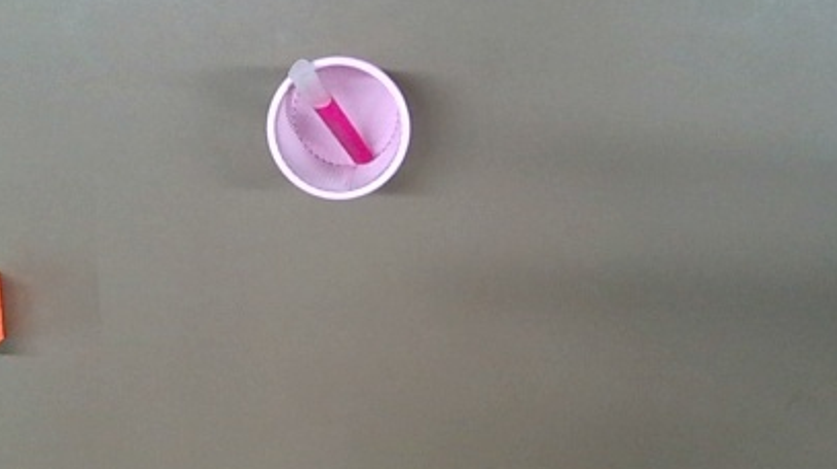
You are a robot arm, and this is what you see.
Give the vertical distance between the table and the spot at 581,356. 0.0 cm
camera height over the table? 60.1 cm
